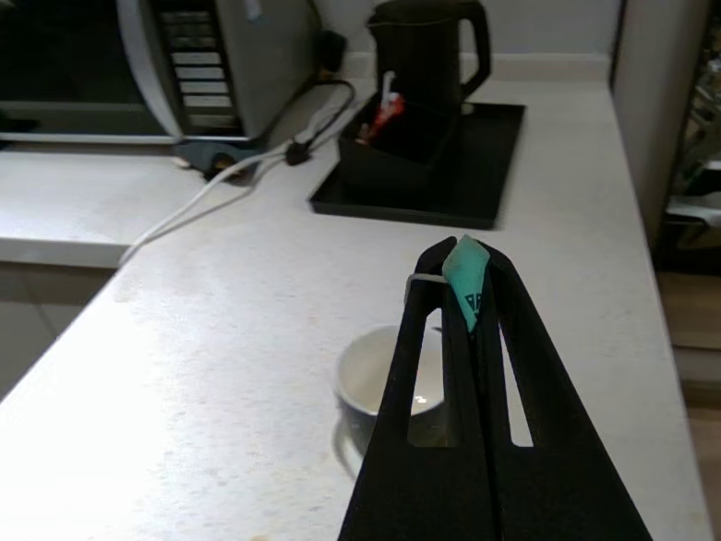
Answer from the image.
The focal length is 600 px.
| the spot at pixel [666, 53] camera depth | 1.031 metres |
| distance the microwave @ [51, 35] to the teal tag @ [470, 286] | 0.948 metres |
| which nearer the microwave @ [51, 35] or the spot at pixel [319, 270] | the spot at pixel [319, 270] |
| the teal tag @ [470, 286] distance from lens | 0.100 metres |
